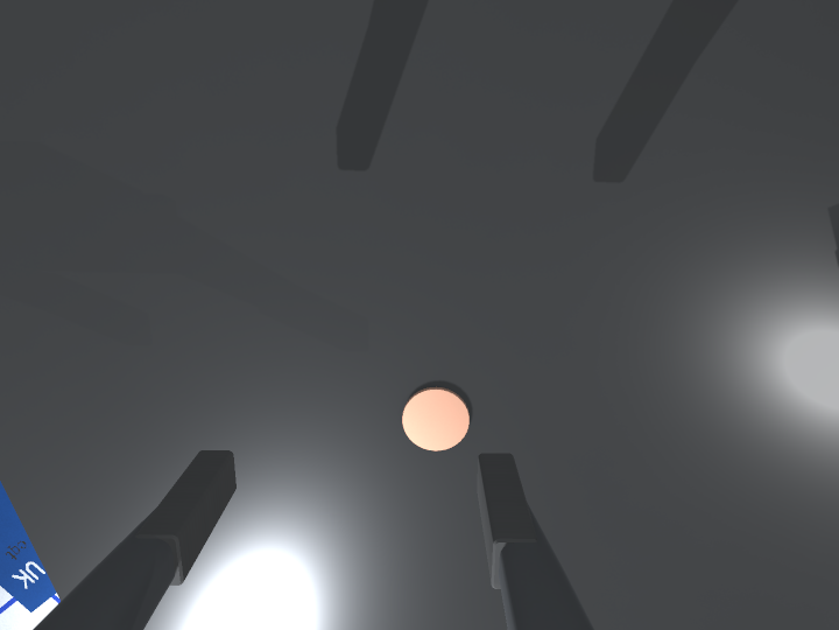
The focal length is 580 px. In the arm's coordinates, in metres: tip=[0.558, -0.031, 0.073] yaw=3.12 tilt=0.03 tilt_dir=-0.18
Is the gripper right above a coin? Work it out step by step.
Coin: pixel (436, 419)
Going straight down, the gripper lands at: (378, 389)
Error right in the picture ≈ 0.021 m
Error up in the picture ≈ -0.011 m
Picture right, in the arm's axes = (cos(yaw), sin(yaw)) = (cos(3.12), sin(3.12)) = (-1.000, 0.022)
Picture up, in the arm's axes = (-sin(yaw), cos(yaw)) = (-0.022, -1.000)
Move = error right × picture right + error up × picture up = 0.021 × (-1.000, 0.022) + (-0.011) × (-0.022, -1.000) = (-0.021, 0.011) m
Target = tip + move = (0.558, -0.031) + (-0.021, 0.011) = (0.537, -0.020) m
Distance to move = √((-0.021)² + 0.011²) = 0.024 m
Lined up (within 0.02 m)? 0.024 ≥ 0.02, so no
